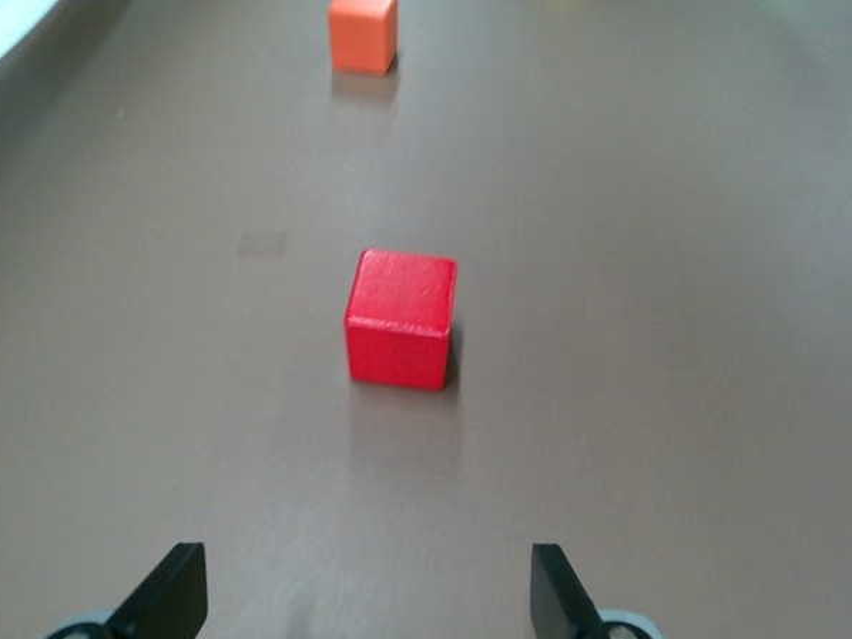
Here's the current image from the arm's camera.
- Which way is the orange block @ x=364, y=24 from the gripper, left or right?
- Left for the orange block @ x=364, y=24.
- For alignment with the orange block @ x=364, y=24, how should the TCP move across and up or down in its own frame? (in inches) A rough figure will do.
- Go 1 inch left and 12 inches up.
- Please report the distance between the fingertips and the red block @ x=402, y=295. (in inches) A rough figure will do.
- About 5 inches.
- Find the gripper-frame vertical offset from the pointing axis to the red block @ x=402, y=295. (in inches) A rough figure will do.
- You'd move 3 inches up.
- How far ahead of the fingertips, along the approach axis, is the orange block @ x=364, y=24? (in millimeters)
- Approximately 313 millimeters.
